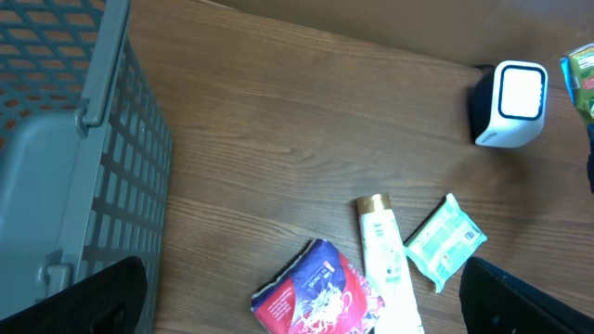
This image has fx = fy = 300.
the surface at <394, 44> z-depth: 583 mm
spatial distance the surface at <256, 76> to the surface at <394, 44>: 276 mm
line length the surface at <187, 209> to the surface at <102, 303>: 408 mm
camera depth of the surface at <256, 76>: 545 mm
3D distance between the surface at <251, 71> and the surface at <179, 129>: 165 mm
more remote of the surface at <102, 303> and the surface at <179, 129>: the surface at <179, 129>
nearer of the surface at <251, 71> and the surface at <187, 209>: the surface at <187, 209>
